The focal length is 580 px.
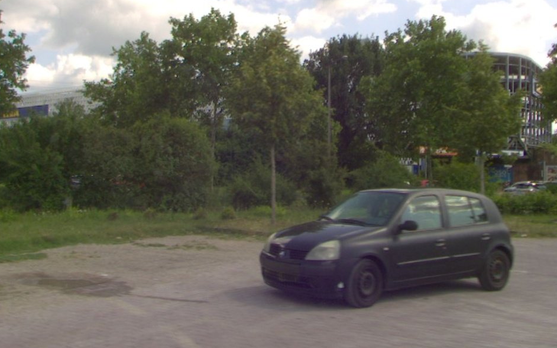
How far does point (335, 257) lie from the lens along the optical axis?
22.3 ft

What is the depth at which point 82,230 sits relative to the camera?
13.9m

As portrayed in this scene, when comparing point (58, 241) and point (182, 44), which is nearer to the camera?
point (58, 241)

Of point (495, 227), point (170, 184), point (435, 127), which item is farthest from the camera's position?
point (435, 127)

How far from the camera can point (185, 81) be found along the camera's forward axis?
29.4 m

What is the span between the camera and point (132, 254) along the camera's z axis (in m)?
11.3

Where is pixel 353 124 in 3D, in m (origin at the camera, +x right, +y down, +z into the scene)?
(7.76, -5.00, 61.21)

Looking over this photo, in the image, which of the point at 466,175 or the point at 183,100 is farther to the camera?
the point at 183,100

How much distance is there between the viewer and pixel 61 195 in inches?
823

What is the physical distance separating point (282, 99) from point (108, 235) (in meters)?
6.21

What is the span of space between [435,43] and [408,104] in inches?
177

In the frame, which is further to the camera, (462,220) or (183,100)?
(183,100)

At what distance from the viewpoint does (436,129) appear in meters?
38.2

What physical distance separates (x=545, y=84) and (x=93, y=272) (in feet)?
140

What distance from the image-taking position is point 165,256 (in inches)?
443

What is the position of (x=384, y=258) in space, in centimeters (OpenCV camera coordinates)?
(126, 97, 705)

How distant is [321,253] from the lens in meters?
6.96

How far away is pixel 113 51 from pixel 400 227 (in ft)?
146

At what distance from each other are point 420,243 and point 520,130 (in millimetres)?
13781

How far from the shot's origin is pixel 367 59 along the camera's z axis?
202 ft

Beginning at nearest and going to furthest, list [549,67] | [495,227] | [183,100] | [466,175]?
[495,227] → [466,175] → [183,100] → [549,67]

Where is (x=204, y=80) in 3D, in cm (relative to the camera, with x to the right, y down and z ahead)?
(-396, -482, 3067)

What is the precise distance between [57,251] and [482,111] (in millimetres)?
14993
